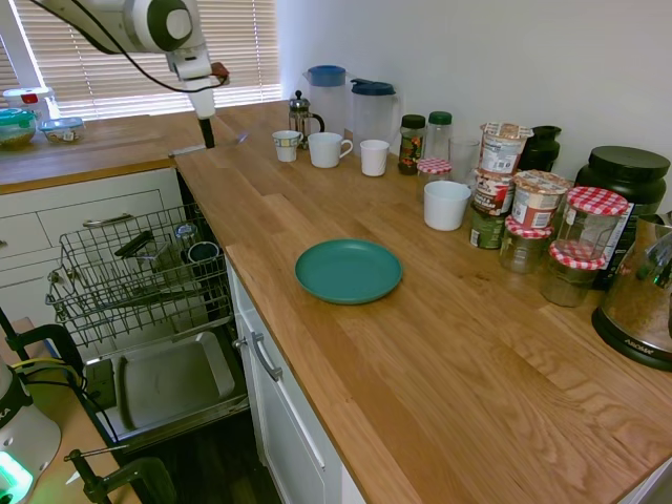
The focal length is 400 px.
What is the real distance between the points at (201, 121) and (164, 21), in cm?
23.8
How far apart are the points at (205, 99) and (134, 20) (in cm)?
17.1
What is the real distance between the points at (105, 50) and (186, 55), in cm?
14.1
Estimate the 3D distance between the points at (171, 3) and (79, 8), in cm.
14.6
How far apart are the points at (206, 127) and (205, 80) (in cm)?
14.0
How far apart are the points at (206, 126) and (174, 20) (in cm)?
24.2
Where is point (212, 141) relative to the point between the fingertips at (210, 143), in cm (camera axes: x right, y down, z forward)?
0.8, -0.2, -1.0
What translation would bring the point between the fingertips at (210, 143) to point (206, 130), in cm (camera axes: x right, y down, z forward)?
0.1, -2.0, -3.5
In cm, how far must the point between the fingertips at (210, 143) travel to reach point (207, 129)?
4.2
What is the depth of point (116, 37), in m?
0.708
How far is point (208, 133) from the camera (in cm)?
93.4
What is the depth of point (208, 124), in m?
0.918
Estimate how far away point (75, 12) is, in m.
0.660
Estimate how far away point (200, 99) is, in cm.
80.5
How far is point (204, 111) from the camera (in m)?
0.819
